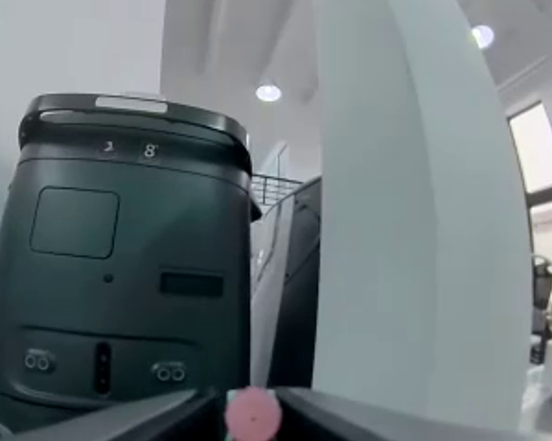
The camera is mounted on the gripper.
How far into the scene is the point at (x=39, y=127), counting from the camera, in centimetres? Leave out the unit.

42.1

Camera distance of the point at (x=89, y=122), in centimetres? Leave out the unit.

44.3

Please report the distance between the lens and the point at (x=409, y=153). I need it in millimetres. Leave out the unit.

298

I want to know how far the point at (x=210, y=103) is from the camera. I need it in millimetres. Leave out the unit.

6701

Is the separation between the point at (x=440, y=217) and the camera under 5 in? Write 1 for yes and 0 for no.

0

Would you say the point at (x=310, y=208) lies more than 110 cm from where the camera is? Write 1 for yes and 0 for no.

0

